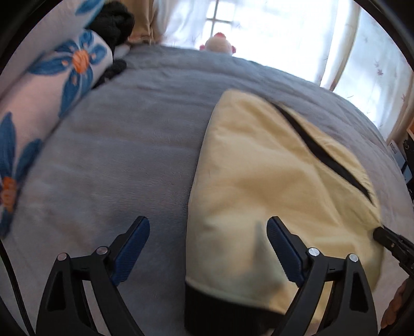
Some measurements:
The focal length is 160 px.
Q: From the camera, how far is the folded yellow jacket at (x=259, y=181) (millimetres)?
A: 145 millimetres
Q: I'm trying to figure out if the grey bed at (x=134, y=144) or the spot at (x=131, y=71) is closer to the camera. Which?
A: the grey bed at (x=134, y=144)
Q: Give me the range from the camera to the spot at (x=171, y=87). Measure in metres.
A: 0.321 metres
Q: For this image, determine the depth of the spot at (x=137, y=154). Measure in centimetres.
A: 20.8 centimetres
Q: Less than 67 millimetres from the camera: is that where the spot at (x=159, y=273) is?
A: no
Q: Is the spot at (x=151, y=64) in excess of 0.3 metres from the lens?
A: yes
